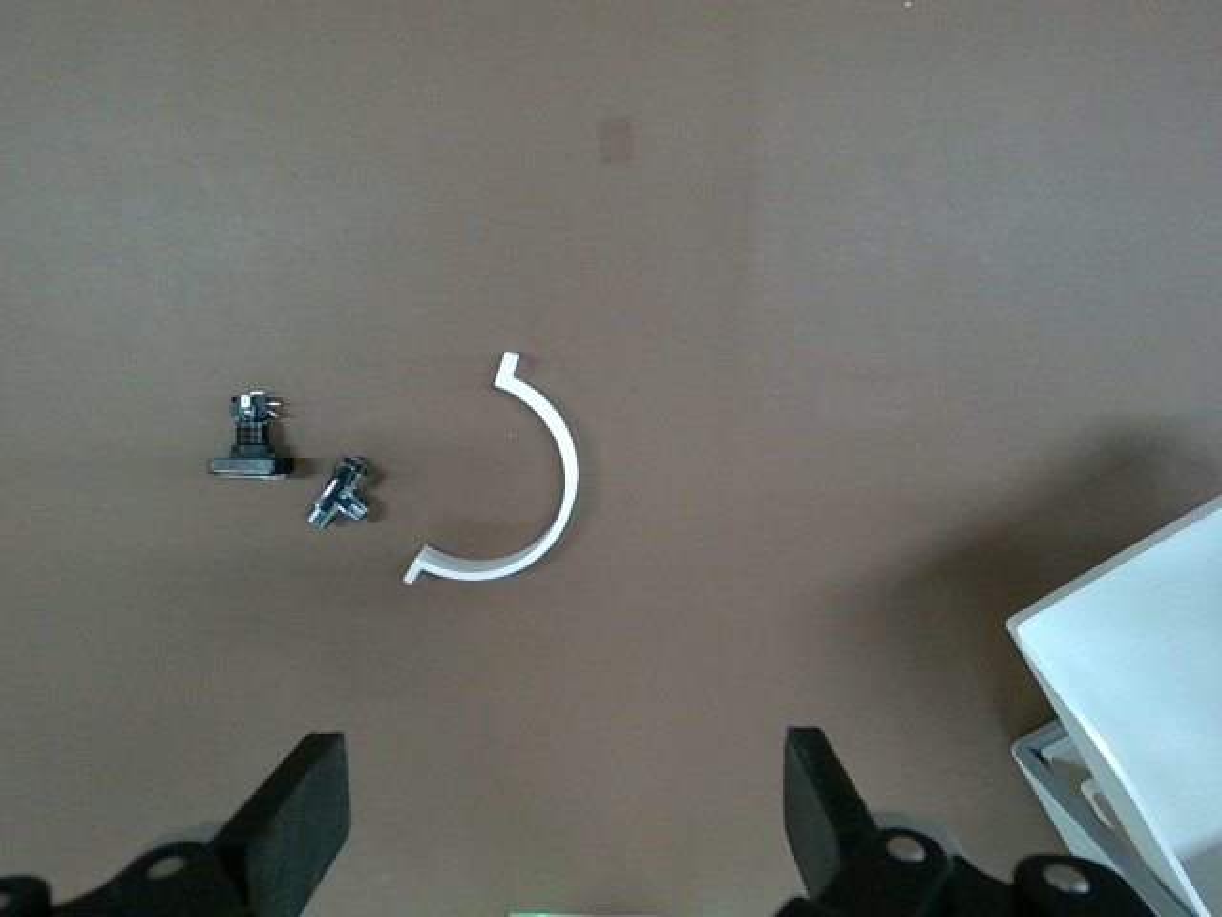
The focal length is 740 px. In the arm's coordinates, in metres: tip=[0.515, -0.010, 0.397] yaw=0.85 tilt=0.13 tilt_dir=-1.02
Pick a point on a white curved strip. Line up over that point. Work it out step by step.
White curved strip: pixel (434, 562)
Spot straight below the gripper: (623, 434)
Gap right in the picture ≈ -0.149 m
Gap up in the picture ≈ -0.097 m
Picture right, in the arm's axes = (cos(yaw), sin(yaw)) = (cos(0.85), sin(0.85)) = (0.660, 0.751)
Picture up, in the arm's axes = (-sin(yaw), cos(yaw)) = (-0.751, 0.660)
Move = gap right × picture right + gap up × picture up = -0.149 × (0.660, 0.751) + (-0.097) × (-0.751, 0.660) = (-0.025, -0.176) m
New position = tip + move = (0.515, -0.010) + (-0.025, -0.176) = (0.490, -0.186) m
Length of the move = √((-0.025)² + (-0.176)²) = 0.178 m
Lined up already (within 0.02 m)? 0.178 ≥ 0.02, so no
